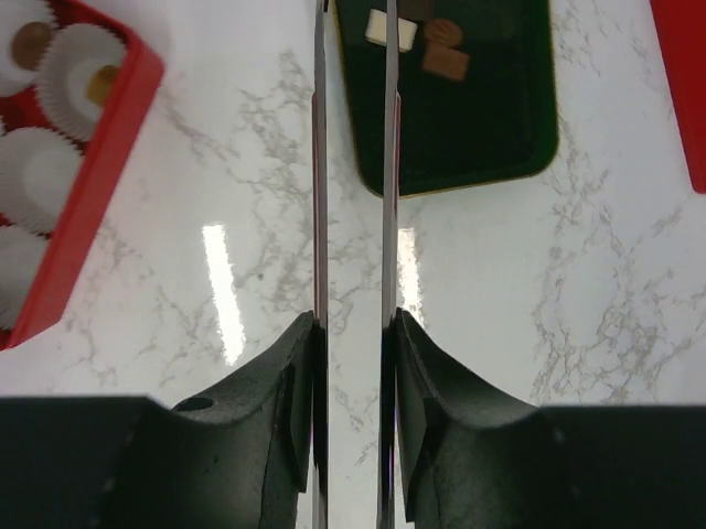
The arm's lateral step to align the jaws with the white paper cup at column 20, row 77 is 10 in left.
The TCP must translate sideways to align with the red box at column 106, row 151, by 7 in left.
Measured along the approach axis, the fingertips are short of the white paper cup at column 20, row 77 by 9 in.
